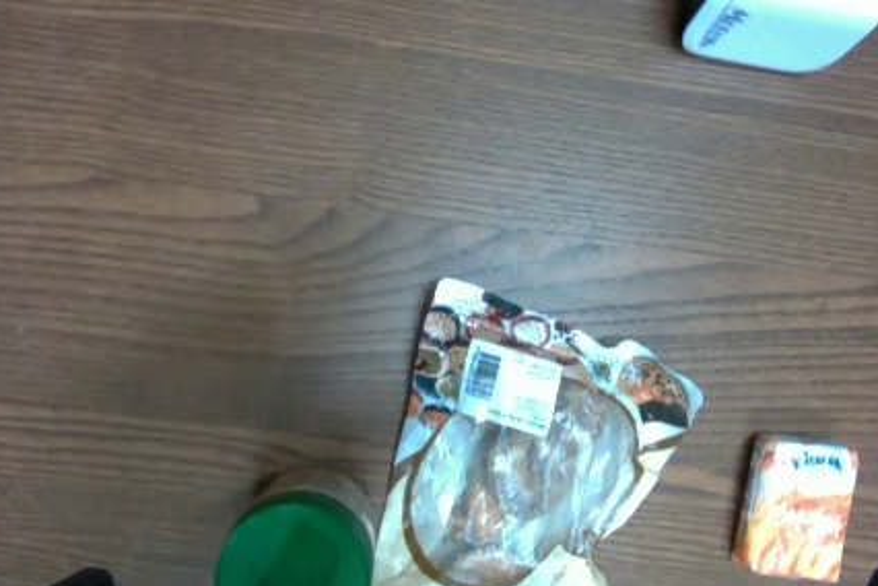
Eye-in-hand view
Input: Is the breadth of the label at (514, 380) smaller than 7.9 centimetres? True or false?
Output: True.
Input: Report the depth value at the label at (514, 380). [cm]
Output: That's 33.9 centimetres.
